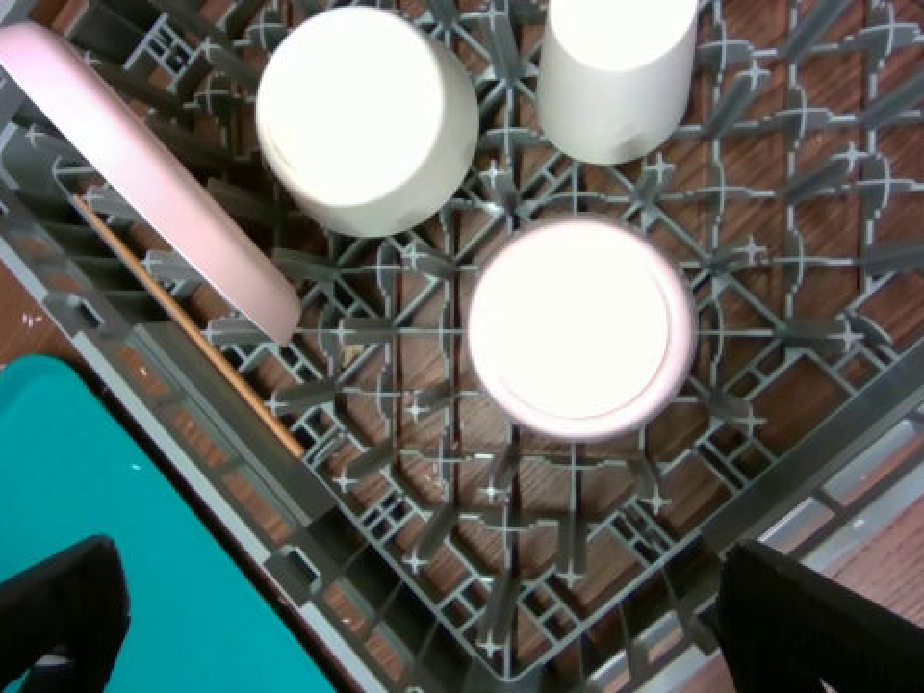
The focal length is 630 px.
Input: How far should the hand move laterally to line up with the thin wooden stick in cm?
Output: left 22.3
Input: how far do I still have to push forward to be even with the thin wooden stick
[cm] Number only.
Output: 34.9
